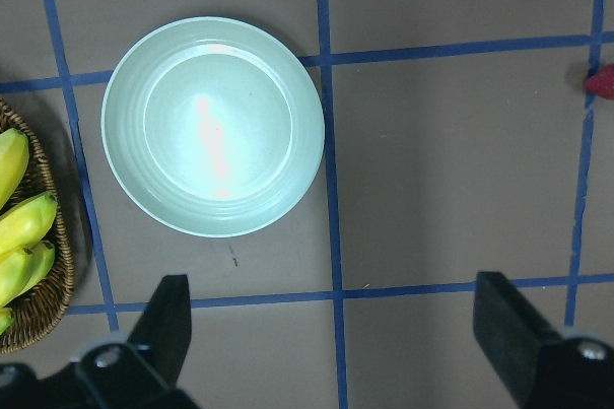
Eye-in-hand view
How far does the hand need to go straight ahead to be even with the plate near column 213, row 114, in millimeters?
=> 281 mm
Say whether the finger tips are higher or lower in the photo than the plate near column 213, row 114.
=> lower
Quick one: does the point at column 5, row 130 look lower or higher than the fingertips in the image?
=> higher
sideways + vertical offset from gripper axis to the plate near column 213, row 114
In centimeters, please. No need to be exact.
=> left: 9 cm, up: 3 cm
